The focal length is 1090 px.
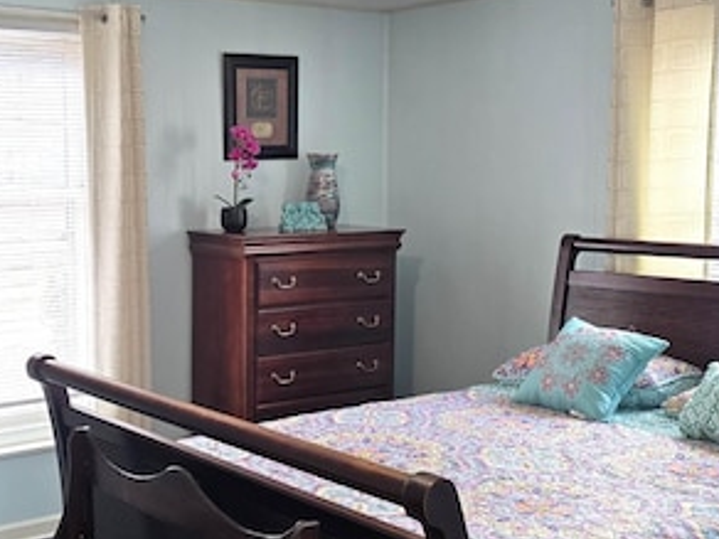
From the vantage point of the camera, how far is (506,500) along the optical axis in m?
2.67

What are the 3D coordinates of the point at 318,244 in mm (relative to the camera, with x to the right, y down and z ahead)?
(-173, -102, 4500)

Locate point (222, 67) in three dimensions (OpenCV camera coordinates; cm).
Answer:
(-60, -88, 468)

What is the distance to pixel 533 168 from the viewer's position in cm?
475

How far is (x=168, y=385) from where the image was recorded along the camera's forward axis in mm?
4598

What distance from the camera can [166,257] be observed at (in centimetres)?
455

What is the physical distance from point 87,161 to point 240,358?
100 centimetres

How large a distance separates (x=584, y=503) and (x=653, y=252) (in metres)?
1.60

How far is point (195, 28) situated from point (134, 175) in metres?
0.76

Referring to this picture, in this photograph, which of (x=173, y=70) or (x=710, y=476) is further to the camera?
(x=173, y=70)

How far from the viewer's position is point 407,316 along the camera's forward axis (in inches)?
209

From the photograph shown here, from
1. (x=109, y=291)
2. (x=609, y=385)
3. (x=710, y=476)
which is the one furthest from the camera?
(x=109, y=291)

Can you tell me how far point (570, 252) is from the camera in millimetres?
4279

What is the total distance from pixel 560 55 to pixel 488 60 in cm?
37

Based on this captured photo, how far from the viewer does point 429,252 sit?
5.19 m

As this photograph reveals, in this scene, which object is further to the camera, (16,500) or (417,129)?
(417,129)

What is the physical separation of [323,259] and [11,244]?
1.28 metres

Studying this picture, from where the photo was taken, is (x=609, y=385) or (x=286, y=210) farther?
(x=286, y=210)

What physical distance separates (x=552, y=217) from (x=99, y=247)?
1888 millimetres

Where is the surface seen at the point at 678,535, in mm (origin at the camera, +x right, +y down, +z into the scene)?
(683, 577, 2469)

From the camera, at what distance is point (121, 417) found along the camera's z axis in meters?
4.36

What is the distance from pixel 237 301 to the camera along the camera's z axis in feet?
14.3

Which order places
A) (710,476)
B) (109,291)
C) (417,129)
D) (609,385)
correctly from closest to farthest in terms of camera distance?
(710,476), (609,385), (109,291), (417,129)
